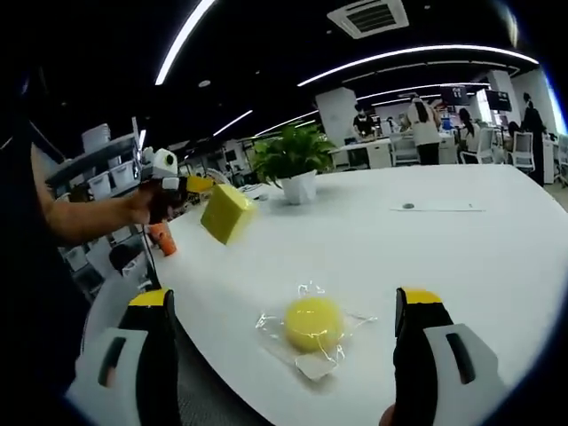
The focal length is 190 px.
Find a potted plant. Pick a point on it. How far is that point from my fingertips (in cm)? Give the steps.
Where the fingertips would meet: at (300, 285), depth ≈ 12.8 cm
Potted plant: at (290, 157), depth ≈ 68.4 cm
Ahead = object depth − fingertip depth = 68.4 − 12.8 = 55.6 cm
Right of the fingertips ≈ 0.9 cm
Down from the fingertips ≈ -25.1 cm
Total distance = √(ahead² + right² + down²) = √(55.6² + 0.9² + (-25.1)²) = 61.0 cm
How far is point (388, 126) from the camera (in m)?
4.206
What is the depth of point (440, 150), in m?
1.933
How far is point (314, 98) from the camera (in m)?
4.976
